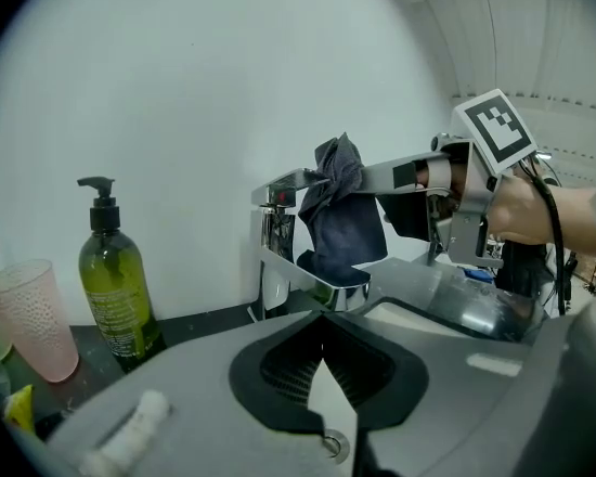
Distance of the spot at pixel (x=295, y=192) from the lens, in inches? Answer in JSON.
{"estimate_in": 6.9}

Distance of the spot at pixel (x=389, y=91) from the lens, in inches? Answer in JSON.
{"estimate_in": 14.5}

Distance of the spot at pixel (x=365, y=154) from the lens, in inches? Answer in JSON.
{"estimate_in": 13.7}

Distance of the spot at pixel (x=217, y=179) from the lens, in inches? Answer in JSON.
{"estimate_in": 7.9}

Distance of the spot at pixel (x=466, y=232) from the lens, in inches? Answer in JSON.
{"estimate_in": 4.0}

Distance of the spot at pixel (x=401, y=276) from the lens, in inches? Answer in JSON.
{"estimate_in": 14.4}

